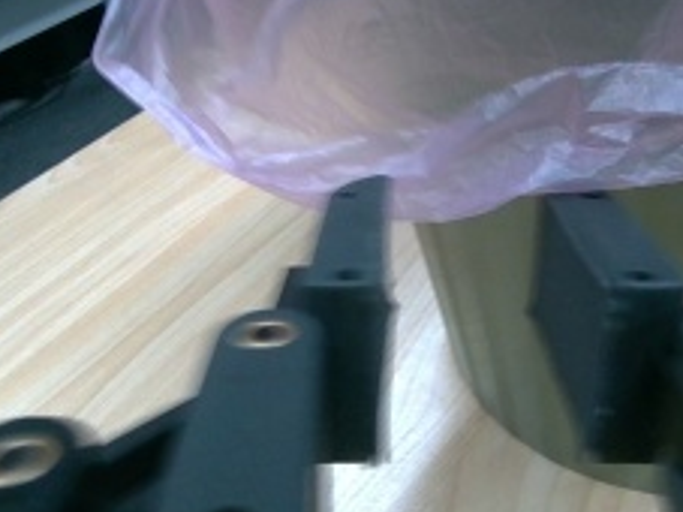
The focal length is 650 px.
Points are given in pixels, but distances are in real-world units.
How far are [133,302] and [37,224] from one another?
0.112 meters

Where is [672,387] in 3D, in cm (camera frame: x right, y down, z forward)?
(3.9, 1.6, 7.5)

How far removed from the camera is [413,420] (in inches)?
9.68

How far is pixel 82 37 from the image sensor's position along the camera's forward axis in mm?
2068

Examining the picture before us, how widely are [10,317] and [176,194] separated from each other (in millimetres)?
108

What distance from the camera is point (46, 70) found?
2.042 meters

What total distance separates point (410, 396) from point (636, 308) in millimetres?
186

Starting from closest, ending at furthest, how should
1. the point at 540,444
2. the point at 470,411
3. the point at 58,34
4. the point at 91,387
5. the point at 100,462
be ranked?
the point at 100,462 < the point at 540,444 < the point at 470,411 < the point at 91,387 < the point at 58,34

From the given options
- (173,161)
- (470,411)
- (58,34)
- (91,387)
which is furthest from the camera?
(58,34)

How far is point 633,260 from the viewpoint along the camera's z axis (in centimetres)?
8.0

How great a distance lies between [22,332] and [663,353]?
319 mm

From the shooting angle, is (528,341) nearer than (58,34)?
Yes

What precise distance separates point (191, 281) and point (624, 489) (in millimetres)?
217

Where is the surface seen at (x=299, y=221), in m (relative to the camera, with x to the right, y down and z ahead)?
(-0.021, -0.019, 0.349)

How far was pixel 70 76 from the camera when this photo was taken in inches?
82.63

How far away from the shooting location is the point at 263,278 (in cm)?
32.2

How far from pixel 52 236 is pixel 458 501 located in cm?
27.8

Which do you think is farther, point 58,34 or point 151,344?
point 58,34

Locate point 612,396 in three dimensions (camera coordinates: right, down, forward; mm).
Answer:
(34, 18, 79)

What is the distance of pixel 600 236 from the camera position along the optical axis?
0.281 ft

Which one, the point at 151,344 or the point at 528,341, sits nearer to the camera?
the point at 528,341

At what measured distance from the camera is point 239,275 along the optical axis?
0.327 m

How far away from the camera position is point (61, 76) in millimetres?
2073
